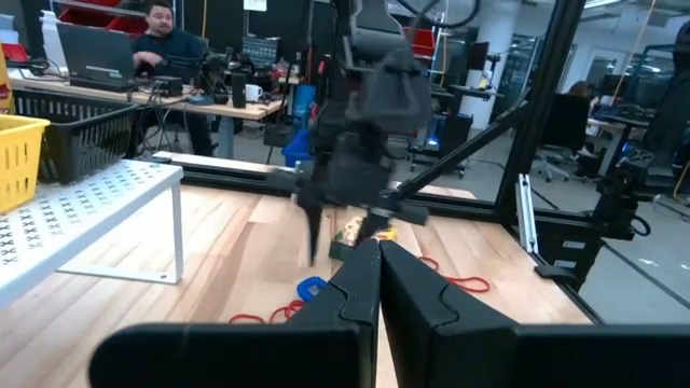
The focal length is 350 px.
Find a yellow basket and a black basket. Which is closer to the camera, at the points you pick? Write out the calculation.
Yellow basket: at (23, 129), depth ≈ 22.2 cm
Black basket: at (87, 133), depth ≈ 28.0 cm
Compare the depths: 22.2 < 28.0
Answer: yellow basket
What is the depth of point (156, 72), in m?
2.156
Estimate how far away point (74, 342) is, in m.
0.305
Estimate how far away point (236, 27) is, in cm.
356.5
